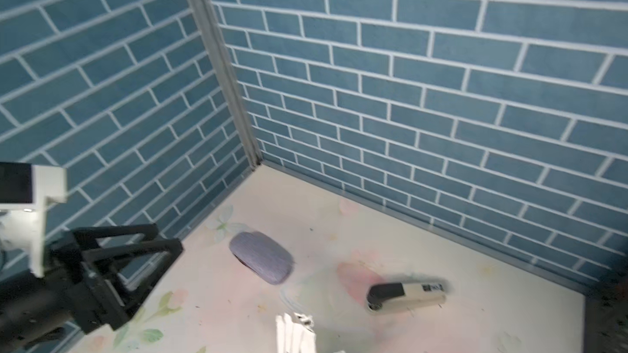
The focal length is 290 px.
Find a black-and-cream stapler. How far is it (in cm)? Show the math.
Position in the image: (407, 296)
Edge pixels: (366, 299), (446, 294)
Size in the image = sqrt((446 - 366)**2 + (299 - 294)**2) = 80 px
Real size ~ 15.7 cm
Depth = focal length * real size / size in the image = 290 * 15.7 / 80 = 56.9 cm
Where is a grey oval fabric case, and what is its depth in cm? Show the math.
Position in the image: (263, 262)
Edge pixels: (251, 269), (274, 240)
Size in the image = sqrt((274 - 251)**2 + (269 - 240)**2) = 37 px
Real size ~ 8.4 cm
Depth = focal length * real size / size in the image = 290 * 8.4 / 37 = 65.8 cm
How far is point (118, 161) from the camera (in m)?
0.605
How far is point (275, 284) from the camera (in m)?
0.633
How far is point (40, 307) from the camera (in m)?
0.247
